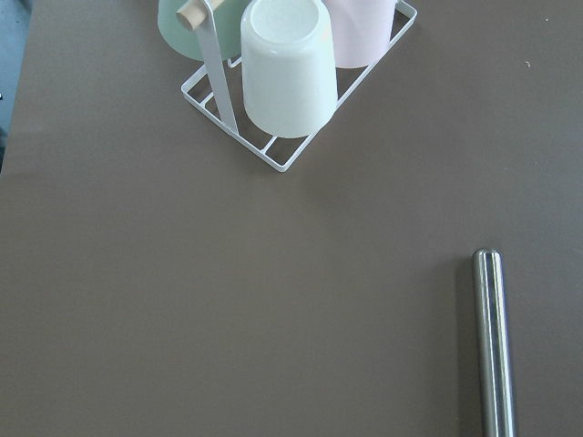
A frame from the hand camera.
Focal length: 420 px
The z-distance from the camera to the spot at (474, 107) is 0.44 m.
Measured point to point, the spot at (474, 107) and the spot at (527, 328) are 0.22 m apart.
Relative to the camera, the spot at (562, 30) sits at a depth of 0.46 m.
The spot at (527, 328) has a depth from the camera of 0.38 m.
The depth of the spot at (47, 236) is 0.39 m.
Relative to the camera, the spot at (233, 331) sits at a depth of 0.38 m.
In camera coordinates, the spot at (409, 239) has a depth of 0.40 m.
The estimated depth of the spot at (145, 20) from the camera is 0.45 m.
